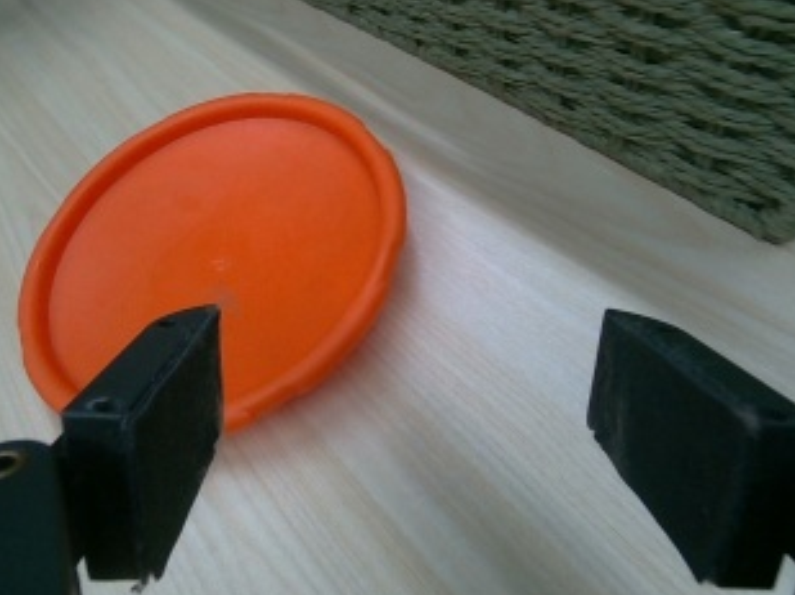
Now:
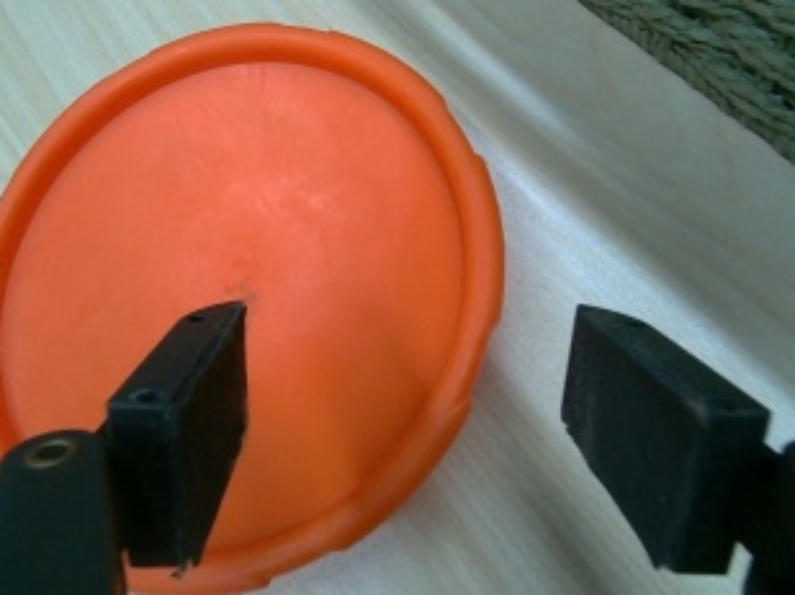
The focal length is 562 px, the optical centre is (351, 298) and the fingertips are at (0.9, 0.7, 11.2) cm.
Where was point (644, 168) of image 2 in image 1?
[499, 160]
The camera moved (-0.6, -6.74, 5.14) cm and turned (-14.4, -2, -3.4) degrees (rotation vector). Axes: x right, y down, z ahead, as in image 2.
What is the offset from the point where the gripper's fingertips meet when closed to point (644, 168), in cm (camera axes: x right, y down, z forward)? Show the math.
In image 1: (499, 160)
Lens distortion: small
Without the rotation = (499, 160) rotated by (14.4, 2, 3.4) degrees = (550, 5)
Parallax in y = 5 - 168 = -163 px
Pixels from centre = 5 - 298 = -293 px
Depth = (focal length · move down - pixels from centre · move ahead) / parallax = (562 · (-6.74) - (-293) · 5.14) / (-163) = (-3787.88 - (-1506.02)) / (-163) = -2281.86 / (-163) = 14.0 cm
Right of the camera = (x - centre x) · depth / focal length = (644 - 351) · 14.0 / 562 = 7.3 cm
Down from the camera = (y - centre y) · depth / focal length = (168 - 298) · 14.0 / 562 = -3.2 cm
Offset = (right, down, depth) - fingertips = (7.3, -3.2, 14.0) - (0.9, 0.7, 11.2) = (6.4, -3.9, 2.8) cm
Is that point where the fingertips would close? no
